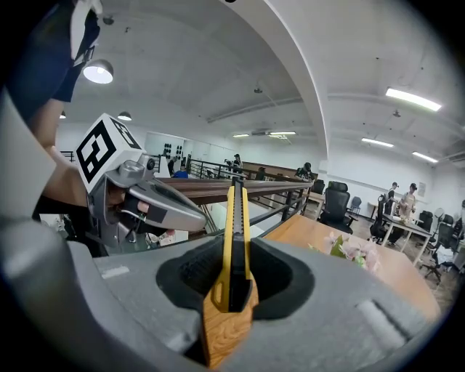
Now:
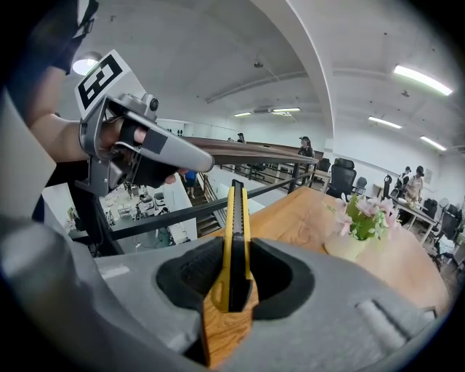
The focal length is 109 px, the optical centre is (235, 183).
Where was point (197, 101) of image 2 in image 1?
[198, 120]
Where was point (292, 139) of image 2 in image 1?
[287, 161]
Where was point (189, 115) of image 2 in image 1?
[189, 133]
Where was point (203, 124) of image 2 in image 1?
[203, 142]
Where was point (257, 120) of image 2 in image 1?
[254, 141]
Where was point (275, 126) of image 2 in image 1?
[271, 148]
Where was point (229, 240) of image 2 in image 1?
on the gripper
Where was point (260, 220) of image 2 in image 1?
hidden
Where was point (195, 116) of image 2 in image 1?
[195, 134]
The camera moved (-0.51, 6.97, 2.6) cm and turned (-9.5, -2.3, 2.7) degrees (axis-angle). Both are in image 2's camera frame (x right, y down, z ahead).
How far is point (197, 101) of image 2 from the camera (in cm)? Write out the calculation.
Same point in image 1: (198, 120)
Lens distortion: too large to triangulate
Depth by eye ≈ 477.9 cm
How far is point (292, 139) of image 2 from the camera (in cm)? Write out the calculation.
Same point in image 1: (287, 161)
Lens distortion: too large to triangulate
Depth by eye ≈ 509.9 cm
